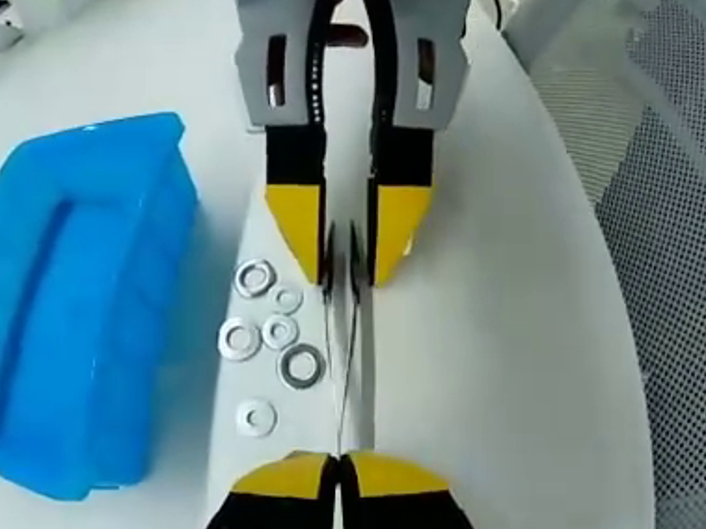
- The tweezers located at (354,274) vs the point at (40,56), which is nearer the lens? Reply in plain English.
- When the tweezers located at (354,274) and the point at (40,56) are compared by distance to the camera, the closer is the tweezers located at (354,274).
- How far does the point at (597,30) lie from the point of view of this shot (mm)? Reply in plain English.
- The point at (597,30) appears at a camera distance of 240 millimeters.
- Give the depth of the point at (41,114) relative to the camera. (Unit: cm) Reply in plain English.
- The point at (41,114) is at a depth of 26.3 centimeters.
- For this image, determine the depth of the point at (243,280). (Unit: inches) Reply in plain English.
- The camera sees the point at (243,280) at a depth of 7.0 inches.
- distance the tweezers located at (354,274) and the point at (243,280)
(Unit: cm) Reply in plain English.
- Straight-line distance, the tweezers located at (354,274) to the point at (243,280): 5.2 centimeters.
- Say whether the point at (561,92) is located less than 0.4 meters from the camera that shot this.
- yep
